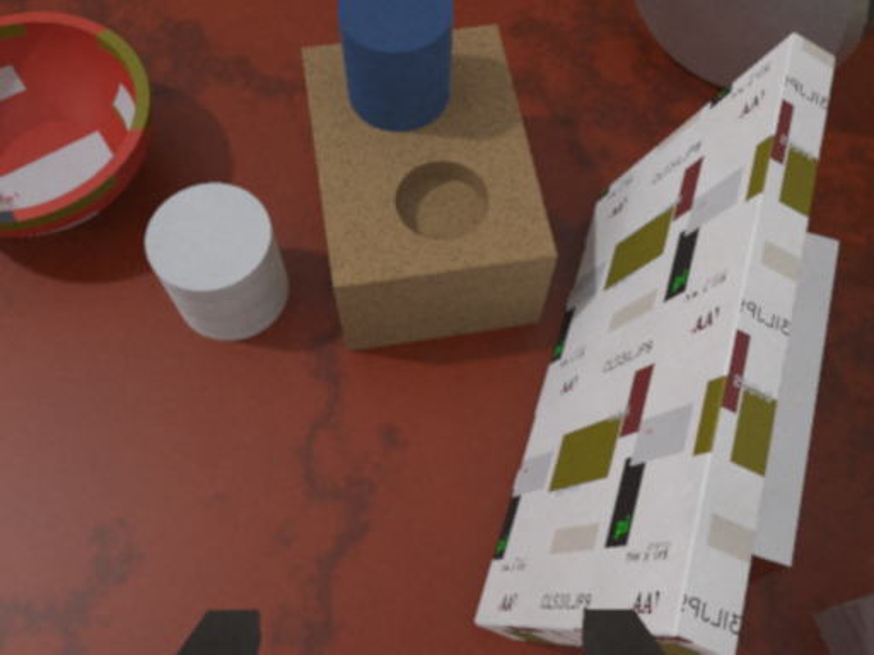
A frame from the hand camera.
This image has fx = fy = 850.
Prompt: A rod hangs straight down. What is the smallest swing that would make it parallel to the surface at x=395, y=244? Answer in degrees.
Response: 90

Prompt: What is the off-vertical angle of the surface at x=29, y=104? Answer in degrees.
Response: 47

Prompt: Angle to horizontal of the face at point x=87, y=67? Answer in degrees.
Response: 60

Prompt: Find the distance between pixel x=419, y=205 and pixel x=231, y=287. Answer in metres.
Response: 0.06

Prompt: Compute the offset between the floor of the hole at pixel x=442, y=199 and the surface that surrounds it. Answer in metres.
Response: 0.01

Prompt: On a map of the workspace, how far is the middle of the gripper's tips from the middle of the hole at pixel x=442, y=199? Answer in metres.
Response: 0.13

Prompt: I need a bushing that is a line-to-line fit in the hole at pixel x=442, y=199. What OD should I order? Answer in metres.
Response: 0.03

